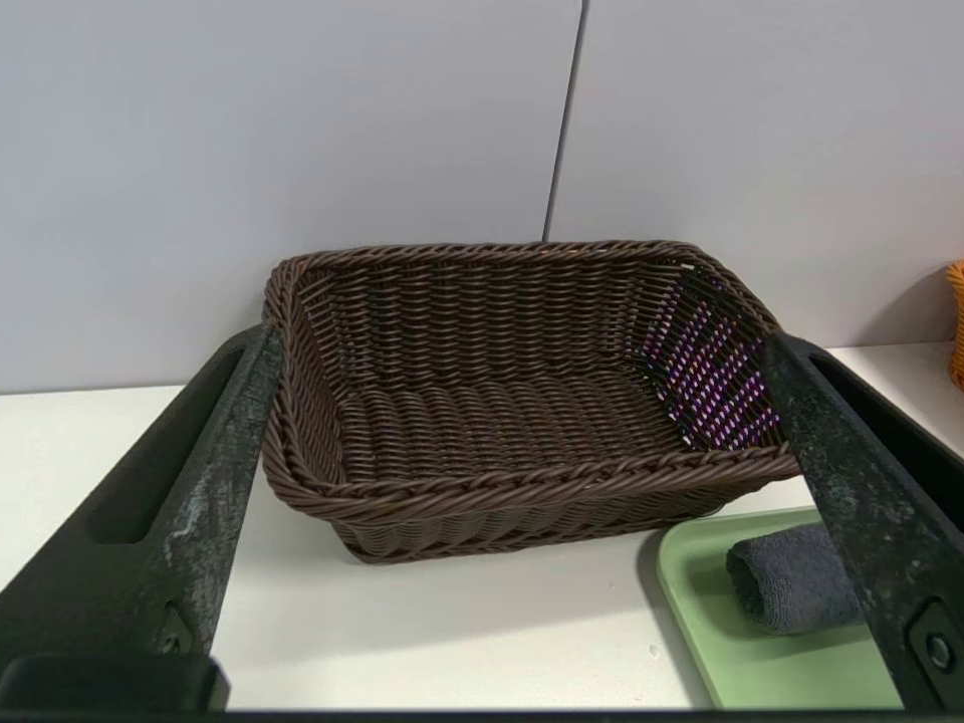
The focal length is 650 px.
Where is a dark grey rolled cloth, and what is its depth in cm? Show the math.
Position in the image: (790, 576)
Endpoints: (779, 531), (806, 633)
Size in the image = sqrt((806 - 779)^2 + (633 - 531)^2) = 106 px
Physical size ≈ 5.0 cm
Depth = focal length * physical size / size in the image = 650 * 5.0 / 106 = 30.7 cm
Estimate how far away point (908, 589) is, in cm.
8.1
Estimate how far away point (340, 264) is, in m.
0.399
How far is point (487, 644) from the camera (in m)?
0.328
